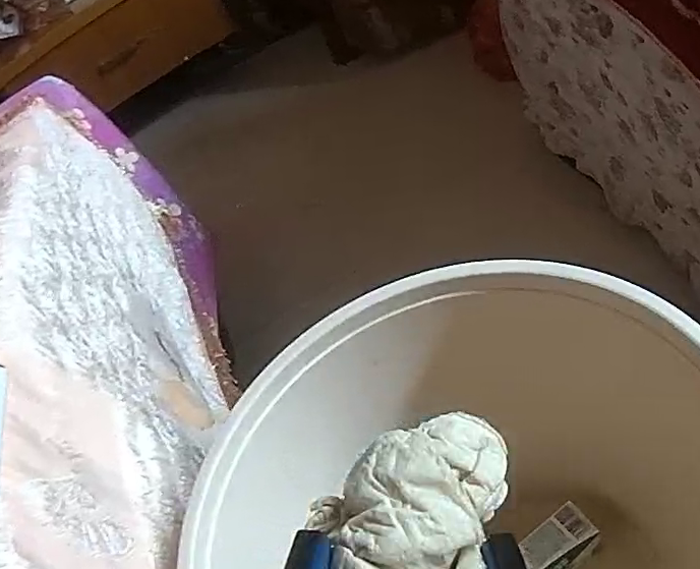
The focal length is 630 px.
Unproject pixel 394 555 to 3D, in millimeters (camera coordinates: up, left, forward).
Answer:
(-47, -7, 101)

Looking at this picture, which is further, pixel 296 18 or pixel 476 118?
pixel 296 18

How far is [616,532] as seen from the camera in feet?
1.256

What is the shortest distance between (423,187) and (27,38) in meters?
1.062

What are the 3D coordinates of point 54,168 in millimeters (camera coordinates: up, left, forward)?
(111, 263, 509)

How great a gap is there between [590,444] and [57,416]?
31.5 centimetres

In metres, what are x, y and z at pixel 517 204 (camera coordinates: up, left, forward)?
(0.118, -0.235, 0.864)

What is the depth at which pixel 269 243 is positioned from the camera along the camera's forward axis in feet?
3.375

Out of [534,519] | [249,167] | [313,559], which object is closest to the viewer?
[313,559]

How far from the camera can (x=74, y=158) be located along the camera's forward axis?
56.2 centimetres

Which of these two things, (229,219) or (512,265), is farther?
(229,219)

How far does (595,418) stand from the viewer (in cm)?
33.9

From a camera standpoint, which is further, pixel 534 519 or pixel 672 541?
pixel 534 519

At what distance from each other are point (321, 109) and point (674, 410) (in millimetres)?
1112

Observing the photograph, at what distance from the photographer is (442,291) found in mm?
312

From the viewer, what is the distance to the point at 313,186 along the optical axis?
1.087 meters

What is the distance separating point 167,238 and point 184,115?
3.125 feet

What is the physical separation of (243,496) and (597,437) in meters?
0.213

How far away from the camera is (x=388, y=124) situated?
1.127m

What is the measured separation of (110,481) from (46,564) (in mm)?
87

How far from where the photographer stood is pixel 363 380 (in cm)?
33.9

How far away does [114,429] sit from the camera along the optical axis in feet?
1.110

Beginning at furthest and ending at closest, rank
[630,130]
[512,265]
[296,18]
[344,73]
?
[296,18] > [344,73] > [630,130] > [512,265]
